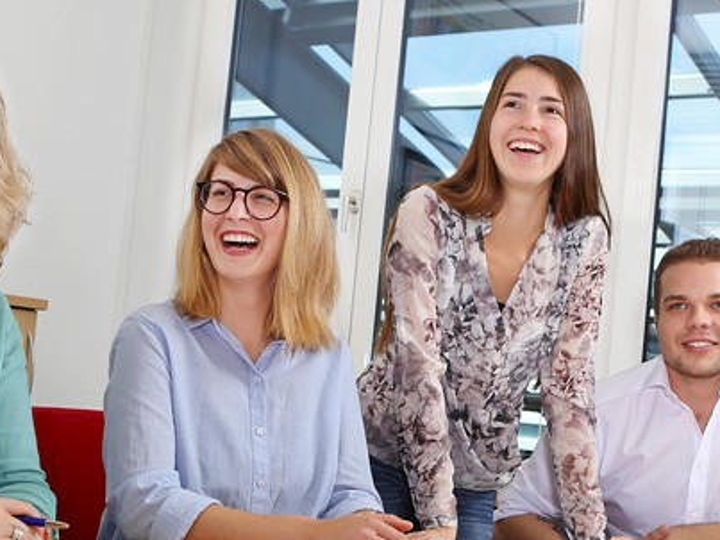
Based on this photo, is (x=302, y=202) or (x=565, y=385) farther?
(x=565, y=385)

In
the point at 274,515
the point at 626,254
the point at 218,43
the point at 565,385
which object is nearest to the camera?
the point at 274,515

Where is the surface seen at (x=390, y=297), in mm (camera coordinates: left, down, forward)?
(-59, 54, 2287)

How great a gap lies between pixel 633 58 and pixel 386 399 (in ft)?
6.16

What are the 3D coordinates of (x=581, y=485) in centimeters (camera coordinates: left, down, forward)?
(-43, 42, 227)

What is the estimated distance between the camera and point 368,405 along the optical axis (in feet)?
7.74

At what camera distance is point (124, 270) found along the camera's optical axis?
14.5 feet

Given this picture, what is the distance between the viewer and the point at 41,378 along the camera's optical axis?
4029mm

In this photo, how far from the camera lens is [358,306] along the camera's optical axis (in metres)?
4.10

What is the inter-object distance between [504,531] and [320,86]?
2325 mm

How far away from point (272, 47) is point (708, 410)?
8.20 ft

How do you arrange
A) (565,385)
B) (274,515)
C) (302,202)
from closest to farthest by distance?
(274,515) → (302,202) → (565,385)

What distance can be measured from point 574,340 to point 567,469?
26 cm

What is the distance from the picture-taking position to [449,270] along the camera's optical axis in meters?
2.34

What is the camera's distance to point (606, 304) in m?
3.66

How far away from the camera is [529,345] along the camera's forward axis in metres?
2.40

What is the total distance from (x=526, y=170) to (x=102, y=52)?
234cm

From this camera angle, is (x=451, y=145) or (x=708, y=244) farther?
(x=451, y=145)

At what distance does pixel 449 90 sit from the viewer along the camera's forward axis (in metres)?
4.10

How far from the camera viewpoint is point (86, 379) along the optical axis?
13.9 ft

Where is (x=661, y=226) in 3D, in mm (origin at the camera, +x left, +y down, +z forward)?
(-935, -136, 3654)

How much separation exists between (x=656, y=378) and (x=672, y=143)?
1287mm

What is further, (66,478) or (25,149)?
(25,149)
